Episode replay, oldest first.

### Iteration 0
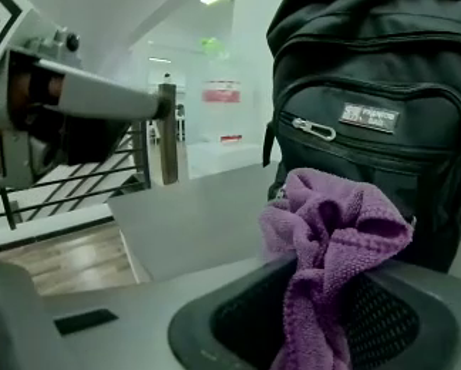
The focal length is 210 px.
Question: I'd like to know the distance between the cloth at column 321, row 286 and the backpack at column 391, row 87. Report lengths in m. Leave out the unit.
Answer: 0.191

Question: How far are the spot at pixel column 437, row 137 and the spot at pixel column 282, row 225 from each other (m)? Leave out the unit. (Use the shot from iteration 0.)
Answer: 0.142


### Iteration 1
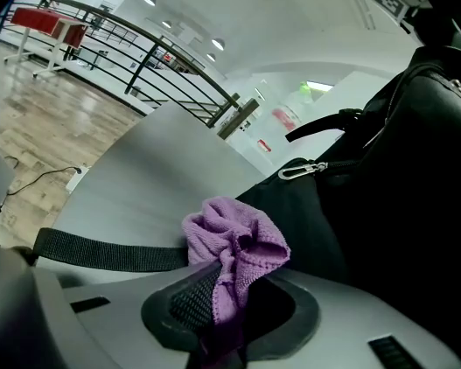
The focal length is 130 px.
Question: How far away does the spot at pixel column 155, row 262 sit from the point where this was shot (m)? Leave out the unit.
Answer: 0.099

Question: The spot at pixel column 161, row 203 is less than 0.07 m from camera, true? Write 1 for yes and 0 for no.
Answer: 0

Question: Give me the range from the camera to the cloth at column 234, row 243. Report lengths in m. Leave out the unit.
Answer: 0.097

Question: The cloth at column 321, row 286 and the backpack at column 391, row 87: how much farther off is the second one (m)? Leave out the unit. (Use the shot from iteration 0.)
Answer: 0.064

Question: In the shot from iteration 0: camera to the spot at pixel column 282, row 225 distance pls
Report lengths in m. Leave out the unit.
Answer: 0.114

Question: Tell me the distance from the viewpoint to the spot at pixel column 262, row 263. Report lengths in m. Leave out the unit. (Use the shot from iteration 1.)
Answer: 0.079

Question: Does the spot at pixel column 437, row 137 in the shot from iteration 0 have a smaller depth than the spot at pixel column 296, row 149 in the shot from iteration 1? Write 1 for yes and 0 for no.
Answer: 1

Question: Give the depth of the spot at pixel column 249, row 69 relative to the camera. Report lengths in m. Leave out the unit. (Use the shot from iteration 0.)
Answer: 1.009

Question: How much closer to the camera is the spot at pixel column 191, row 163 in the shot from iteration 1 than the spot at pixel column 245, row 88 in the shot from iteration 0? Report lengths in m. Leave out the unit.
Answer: 0.733

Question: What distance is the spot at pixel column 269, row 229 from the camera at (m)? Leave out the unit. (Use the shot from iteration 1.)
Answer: 0.093

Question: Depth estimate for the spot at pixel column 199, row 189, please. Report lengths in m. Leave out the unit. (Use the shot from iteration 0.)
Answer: 0.809

